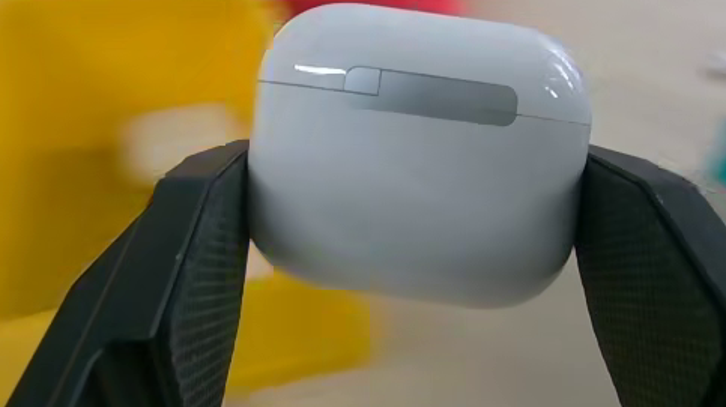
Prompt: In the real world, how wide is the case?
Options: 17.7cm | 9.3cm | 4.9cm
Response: 4.9cm

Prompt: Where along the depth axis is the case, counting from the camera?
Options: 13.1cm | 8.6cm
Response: 8.6cm

